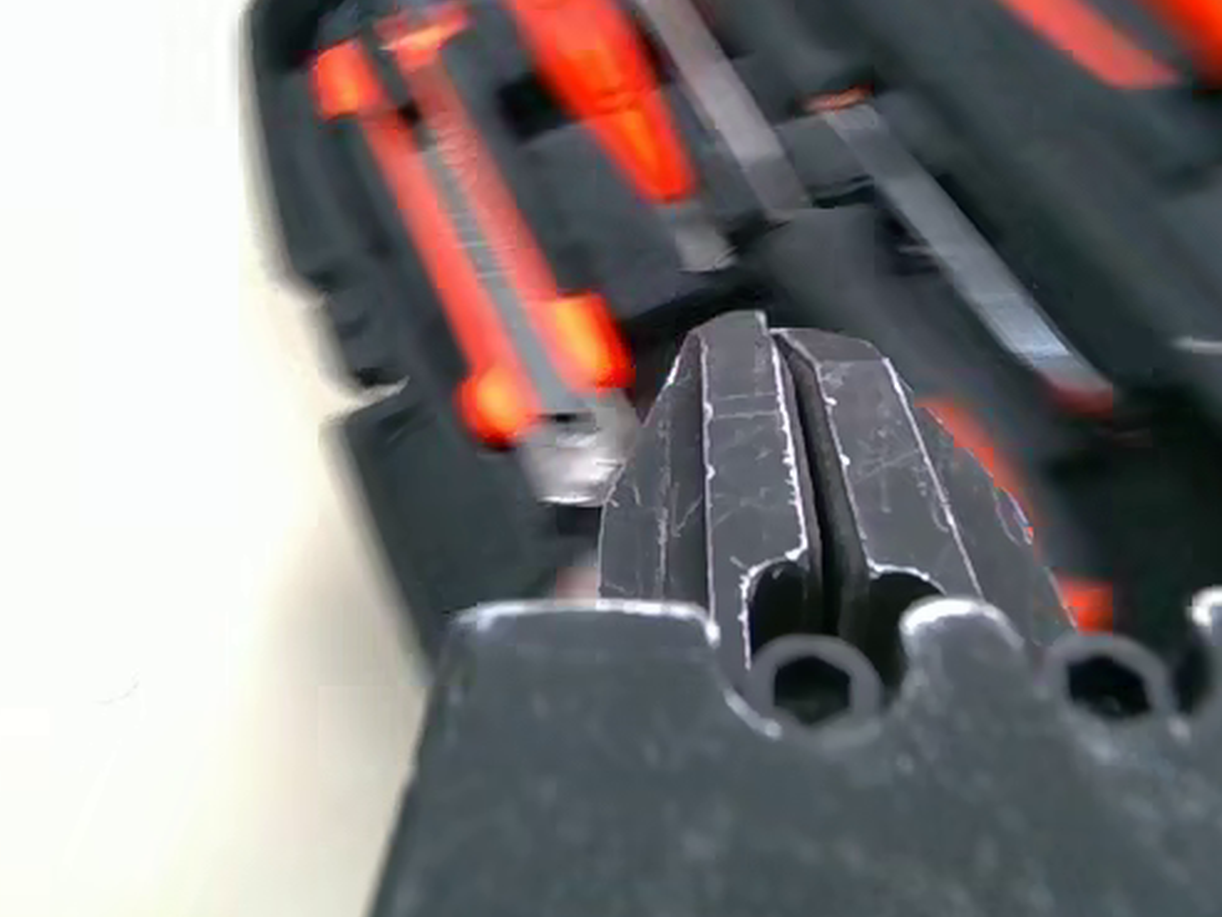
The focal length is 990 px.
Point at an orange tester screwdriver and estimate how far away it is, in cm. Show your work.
Location: (597, 68)
Endpoints: (572, 111), (651, 70)
Span in pixels = √((651 - 572)² + (111 - 70)²) = 89 px
Physical span ≈ 2.1 cm
Depth = focal length · physical span / span in pixels = 990 · 2.1 / 89 = 23.4 cm
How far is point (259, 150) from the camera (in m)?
0.22
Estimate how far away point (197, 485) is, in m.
0.21
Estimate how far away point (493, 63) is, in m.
0.24
